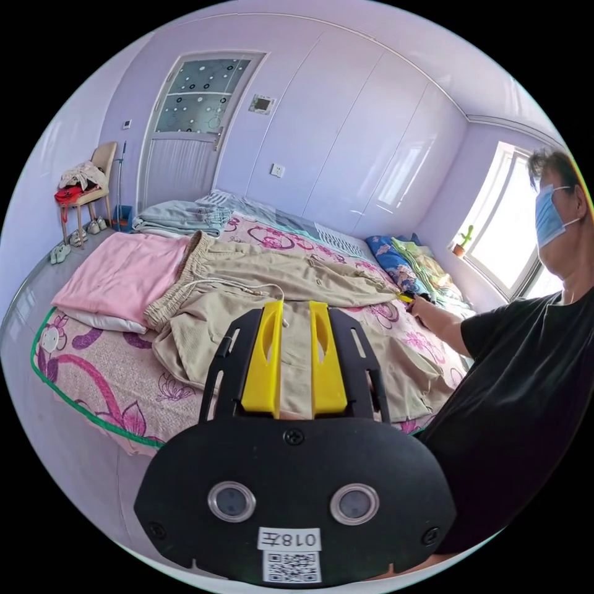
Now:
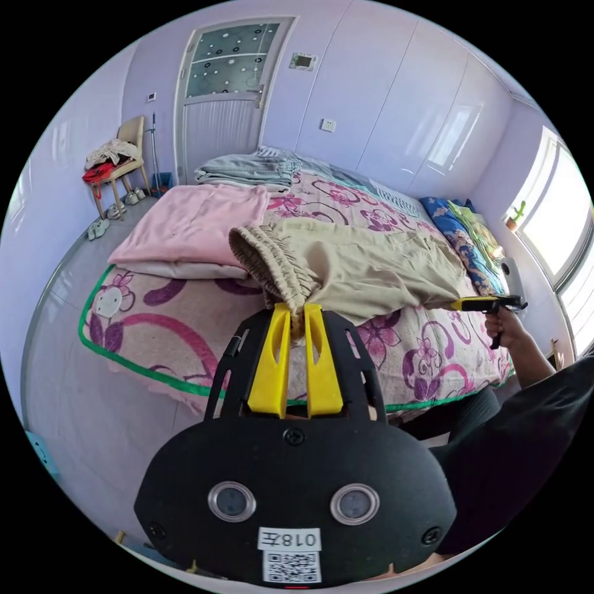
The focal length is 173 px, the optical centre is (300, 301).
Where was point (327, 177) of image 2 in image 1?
[268, 223]
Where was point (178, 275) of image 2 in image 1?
[96, 325]
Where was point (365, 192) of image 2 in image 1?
[304, 236]
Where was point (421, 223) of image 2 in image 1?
[361, 263]
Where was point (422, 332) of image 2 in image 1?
hidden
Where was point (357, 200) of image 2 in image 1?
[291, 245]
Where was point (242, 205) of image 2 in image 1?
[160, 259]
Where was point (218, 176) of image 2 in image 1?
[152, 225]
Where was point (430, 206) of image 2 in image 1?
[374, 245]
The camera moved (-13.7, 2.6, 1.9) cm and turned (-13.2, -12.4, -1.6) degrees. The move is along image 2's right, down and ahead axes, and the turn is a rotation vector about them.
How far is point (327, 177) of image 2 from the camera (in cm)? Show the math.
In image 1: (268, 223)
Lens distortion: too large to triangulate
Depth: about 86.3 cm
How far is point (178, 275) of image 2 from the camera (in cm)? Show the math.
In image 1: (96, 325)
Lens distortion: too large to triangulate
Depth: about 25.4 cm
